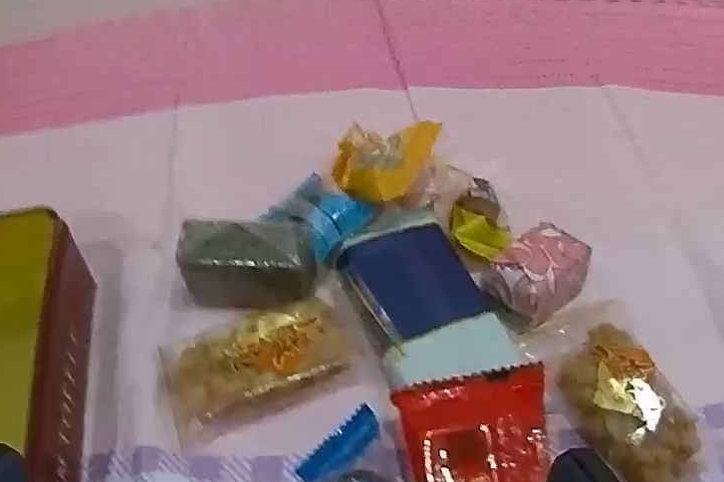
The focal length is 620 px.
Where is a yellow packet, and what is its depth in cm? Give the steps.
Location: (373, 168)
Edge pixels: (334, 165), (429, 161)
Apparent span = √((429 − 334)² + (165 − 161)²) = 95 px
Actual span ≈ 4.9 cm
Depth = focal length × actual span ÷ apparent span = 620 × 4.9 ÷ 95 = 32.0 cm
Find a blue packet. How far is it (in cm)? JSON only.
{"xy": [358, 478], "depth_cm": 21.5}
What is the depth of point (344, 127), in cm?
37.7
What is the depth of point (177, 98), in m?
0.43
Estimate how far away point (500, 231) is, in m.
0.29
